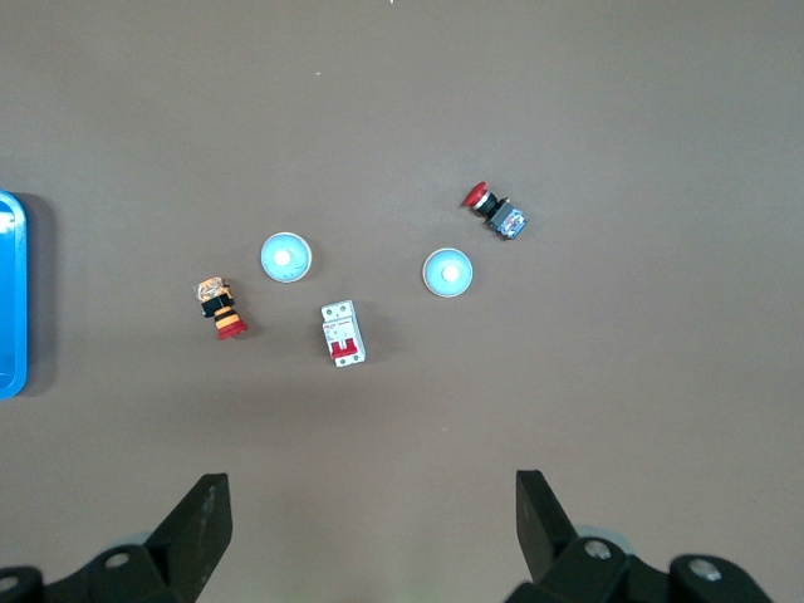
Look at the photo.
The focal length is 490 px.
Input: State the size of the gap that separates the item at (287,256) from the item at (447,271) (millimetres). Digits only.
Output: 143
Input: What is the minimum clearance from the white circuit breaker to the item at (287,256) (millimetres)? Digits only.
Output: 48
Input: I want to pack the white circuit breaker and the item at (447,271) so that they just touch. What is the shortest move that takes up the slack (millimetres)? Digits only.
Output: 95
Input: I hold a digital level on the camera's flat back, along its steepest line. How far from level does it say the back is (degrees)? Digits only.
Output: 6
